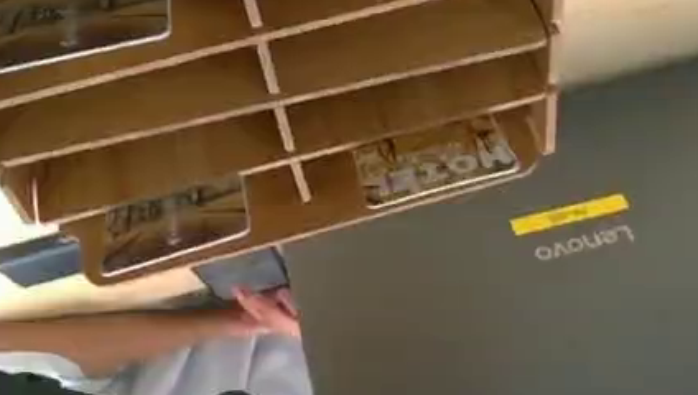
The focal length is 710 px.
does the camera sit more than 10cm from the cards at x=69, y=22
a) Yes
b) No
Answer:
a
How much distance separates the camera from the spot at pixel x=283, y=33?
a) 23cm
b) 33cm
Answer:
a
is the spot at pixel x=331, y=382 more distant from the lens than the spot at pixel x=74, y=142
a) Yes
b) No
Answer:
a
Find which of the spot at pixel x=196, y=348 and the spot at pixel x=521, y=56 lies farther from the camera.
a) the spot at pixel x=196, y=348
b) the spot at pixel x=521, y=56
Answer:
a
